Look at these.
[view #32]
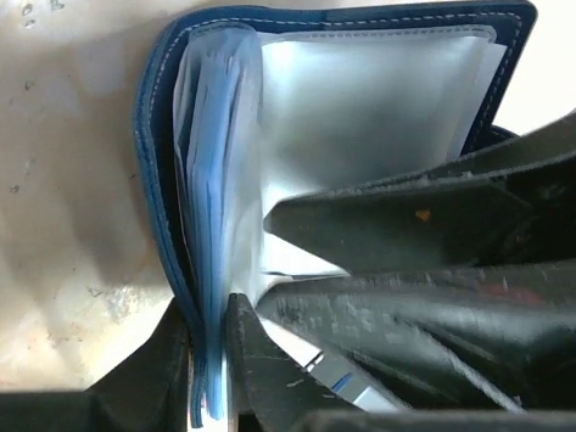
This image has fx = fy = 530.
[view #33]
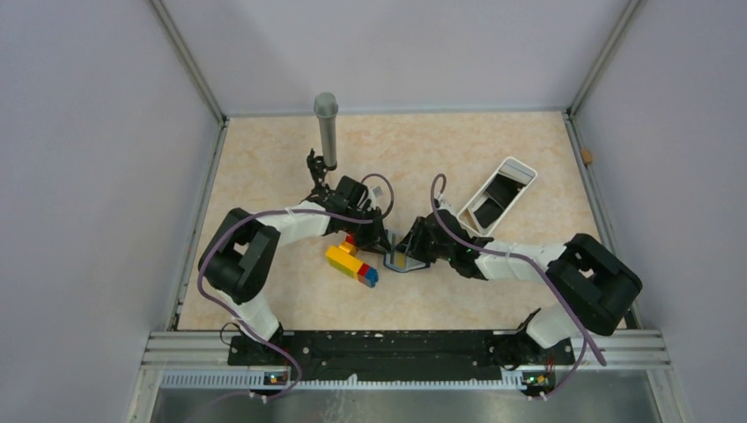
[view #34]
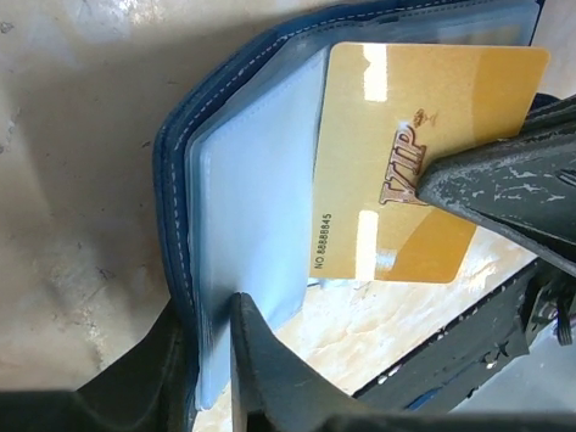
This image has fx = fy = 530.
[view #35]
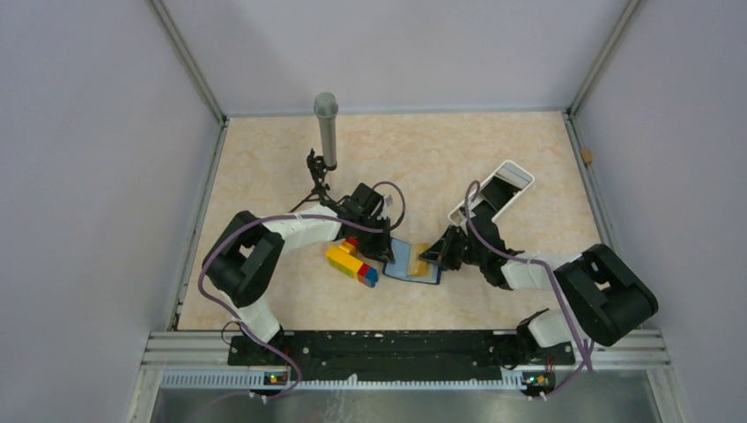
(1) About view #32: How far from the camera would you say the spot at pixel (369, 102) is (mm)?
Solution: 165
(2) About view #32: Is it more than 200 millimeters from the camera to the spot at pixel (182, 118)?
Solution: No
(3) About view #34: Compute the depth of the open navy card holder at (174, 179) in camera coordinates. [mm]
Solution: 115
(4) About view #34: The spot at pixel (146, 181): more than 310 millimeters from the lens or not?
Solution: No
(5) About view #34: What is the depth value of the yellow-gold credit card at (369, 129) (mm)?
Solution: 153
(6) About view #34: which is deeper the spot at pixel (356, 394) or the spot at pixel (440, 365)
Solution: spot at pixel (440, 365)
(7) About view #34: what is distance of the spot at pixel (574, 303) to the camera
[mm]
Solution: 418
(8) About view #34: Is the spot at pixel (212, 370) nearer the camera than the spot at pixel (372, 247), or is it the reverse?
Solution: spot at pixel (212, 370)
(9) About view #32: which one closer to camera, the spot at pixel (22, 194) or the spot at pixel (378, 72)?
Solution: spot at pixel (22, 194)
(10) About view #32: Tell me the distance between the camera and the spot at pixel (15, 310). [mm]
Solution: 139
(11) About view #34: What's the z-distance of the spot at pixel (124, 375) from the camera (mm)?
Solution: 84
